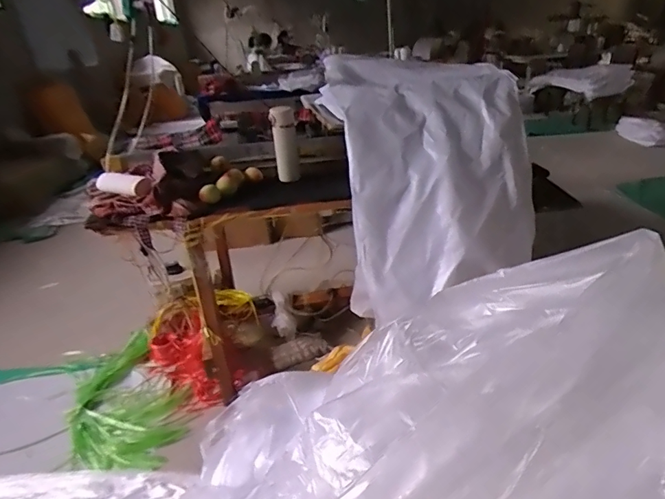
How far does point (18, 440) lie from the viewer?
67.20 inches

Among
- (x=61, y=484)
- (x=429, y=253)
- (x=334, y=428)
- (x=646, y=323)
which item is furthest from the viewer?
(x=61, y=484)

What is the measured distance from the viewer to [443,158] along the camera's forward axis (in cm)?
132.1

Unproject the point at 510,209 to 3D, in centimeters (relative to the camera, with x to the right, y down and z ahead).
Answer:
(50.9, -11.4, 130.3)

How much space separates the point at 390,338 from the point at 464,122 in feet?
3.557

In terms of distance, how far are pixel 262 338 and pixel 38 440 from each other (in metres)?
0.833

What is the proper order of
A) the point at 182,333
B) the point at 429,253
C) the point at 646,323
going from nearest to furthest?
the point at 646,323 < the point at 429,253 < the point at 182,333

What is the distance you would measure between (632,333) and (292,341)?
181.9 cm

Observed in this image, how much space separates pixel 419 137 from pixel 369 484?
47.80 inches

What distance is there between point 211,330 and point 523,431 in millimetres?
1486

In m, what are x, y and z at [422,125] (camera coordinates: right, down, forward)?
(0.266, -0.367, 1.364)

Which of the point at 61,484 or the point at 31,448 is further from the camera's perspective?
the point at 31,448

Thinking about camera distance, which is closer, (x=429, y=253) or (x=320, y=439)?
(x=320, y=439)

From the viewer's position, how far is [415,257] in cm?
131.6

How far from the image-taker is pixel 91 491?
4.764 feet

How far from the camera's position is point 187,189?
1350 millimetres

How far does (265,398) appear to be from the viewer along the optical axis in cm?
72.1

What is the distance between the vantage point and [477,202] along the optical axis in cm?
127.6

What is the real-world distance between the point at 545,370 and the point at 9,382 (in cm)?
231.3

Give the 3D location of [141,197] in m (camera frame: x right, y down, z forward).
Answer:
(-0.537, -0.147, 1.359)

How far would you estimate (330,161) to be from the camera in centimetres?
152.3

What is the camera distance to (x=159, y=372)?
6.315 feet

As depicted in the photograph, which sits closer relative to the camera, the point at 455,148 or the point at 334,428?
the point at 334,428
